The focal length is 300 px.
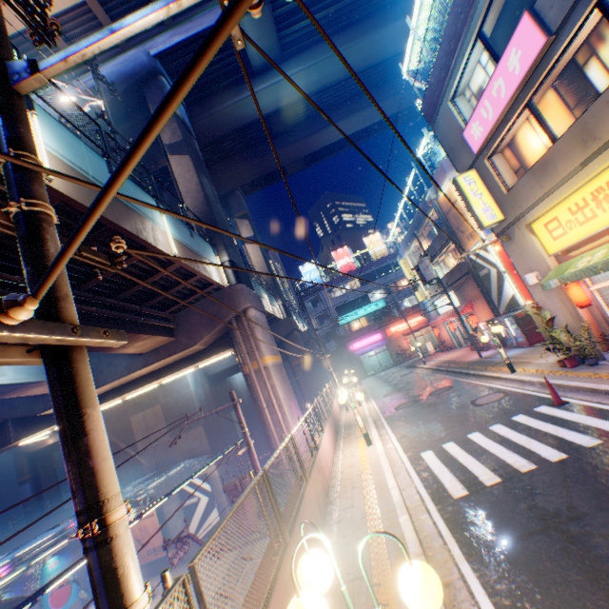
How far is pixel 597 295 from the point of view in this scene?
33.1ft

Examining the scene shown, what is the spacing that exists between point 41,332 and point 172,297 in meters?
2.62

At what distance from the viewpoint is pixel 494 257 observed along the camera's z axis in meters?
18.4

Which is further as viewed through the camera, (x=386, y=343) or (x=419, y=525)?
(x=386, y=343)

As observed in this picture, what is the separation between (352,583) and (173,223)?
12.8 m

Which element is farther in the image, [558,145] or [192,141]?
[192,141]

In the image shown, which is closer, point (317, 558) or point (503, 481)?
point (317, 558)

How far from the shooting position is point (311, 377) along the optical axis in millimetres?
29062

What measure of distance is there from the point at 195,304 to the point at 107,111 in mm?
9089

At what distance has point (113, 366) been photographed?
53.5 ft

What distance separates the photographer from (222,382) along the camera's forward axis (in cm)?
3241

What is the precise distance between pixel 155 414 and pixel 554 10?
103 ft

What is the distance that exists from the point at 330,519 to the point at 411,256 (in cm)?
3103

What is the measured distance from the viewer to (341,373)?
47969mm

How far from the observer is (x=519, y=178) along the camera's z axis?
1145 centimetres

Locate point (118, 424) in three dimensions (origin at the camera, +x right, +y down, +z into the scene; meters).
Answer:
(-16.14, 10.44, 26.42)

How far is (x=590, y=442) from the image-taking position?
6.56 meters

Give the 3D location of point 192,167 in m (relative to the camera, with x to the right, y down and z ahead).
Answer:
(-6.75, -8.25, 18.39)

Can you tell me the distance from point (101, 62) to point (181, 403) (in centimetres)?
2413

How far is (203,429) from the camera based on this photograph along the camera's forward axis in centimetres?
2533

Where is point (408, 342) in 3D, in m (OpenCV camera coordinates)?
(16.75, 6.04, 48.94)

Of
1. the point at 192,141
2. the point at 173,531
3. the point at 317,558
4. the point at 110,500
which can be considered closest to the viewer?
the point at 110,500

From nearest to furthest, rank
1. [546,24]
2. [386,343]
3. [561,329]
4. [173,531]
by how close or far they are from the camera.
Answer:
[546,24] → [561,329] → [173,531] → [386,343]
